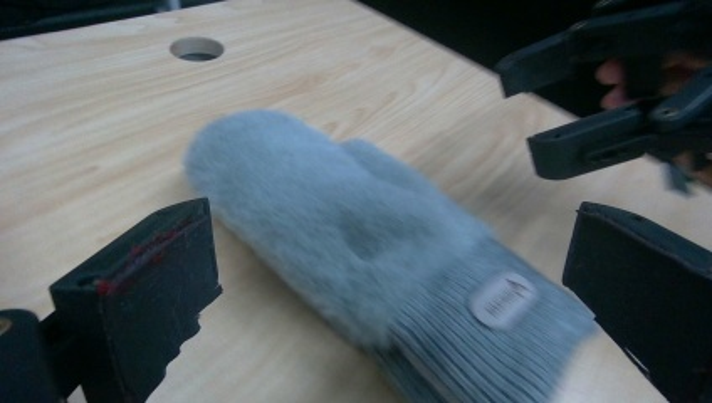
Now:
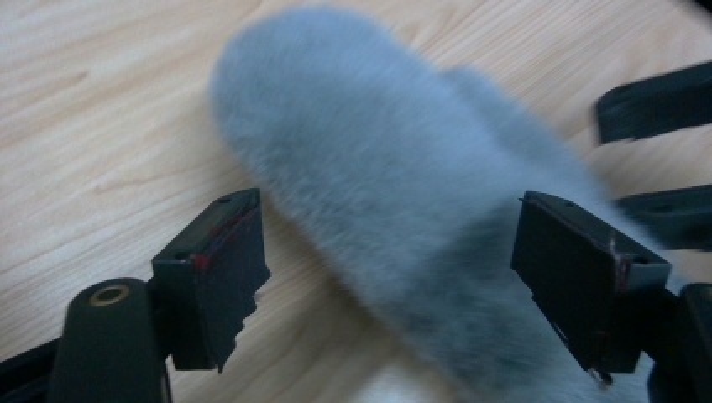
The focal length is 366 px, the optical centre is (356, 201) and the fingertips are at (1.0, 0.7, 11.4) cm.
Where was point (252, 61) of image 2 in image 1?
[210, 139]
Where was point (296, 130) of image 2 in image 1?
[235, 172]
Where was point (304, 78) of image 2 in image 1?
[241, 144]
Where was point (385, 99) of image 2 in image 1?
[292, 151]
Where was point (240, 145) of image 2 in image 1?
[201, 186]
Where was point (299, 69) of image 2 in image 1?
[238, 140]
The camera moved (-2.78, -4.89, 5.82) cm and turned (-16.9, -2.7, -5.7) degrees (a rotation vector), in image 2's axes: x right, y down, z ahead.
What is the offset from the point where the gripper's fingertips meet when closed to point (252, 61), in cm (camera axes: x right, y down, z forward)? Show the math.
Match in image 1: (210, 139)
Lens distortion: small
With the camera's turn undone = (210, 139) rotated by (16.9, 2.7, 5.7) degrees = (228, 6)
Disparity in y = 6 - 61 = -55 px
Pixels from centre = 6 - 201 = -195 px
Depth = (focal length * move down - pixels from centre * move ahead) / disparity = (366 * (-4.89) - (-195) * 5.82) / (-55) = (-1789.74 - (-1134.9)) / (-55) = -654.84 / (-55) = 11.9 cm
Right of the camera = (x - centre x) * depth / focal length = (252 - 356) * 11.9 / 366 = -3.4 cm
Down from the camera = (y - centre y) * depth / focal length = (61 - 201) * 11.9 / 366 = -4.6 cm
Offset = (right, down, depth) - fingertips = (-3.4, -4.6, 11.9) - (1.0, 0.7, 11.4) = (-4.4, -5.3, 0.5) cm
If I closed now, would that point be between the fingertips? no
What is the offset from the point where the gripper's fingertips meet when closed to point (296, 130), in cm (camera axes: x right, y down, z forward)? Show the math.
Match in image 1: (235, 172)
Lens distortion: small
With the camera's turn undone = (235, 172) rotated by (16.9, 2.7, 5.7) degrees = (255, 47)
Disparity in y = 47 - 130 = -83 px
Pixels from centre = 47 - 201 = -154 px
Depth = (focal length * move down - pixels from centre * move ahead) / disparity = (366 * (-4.89) - (-154) * 5.82) / (-83) = (-1789.74 - (-896.28)) / (-83) = -893.46 / (-83) = 10.8 cm
Right of the camera = (x - centre x) * depth / focal length = (296 - 356) * 10.8 / 366 = -1.8 cm
Down from the camera = (y - centre y) * depth / focal length = (130 - 201) * 10.8 / 366 = -2.1 cm
Offset = (right, down, depth) - fingertips = (-1.8, -2.1, 10.8) - (1.0, 0.7, 11.4) = (-2.8, -2.8, -0.6) cm
If I closed now, would that point be between the fingertips? no
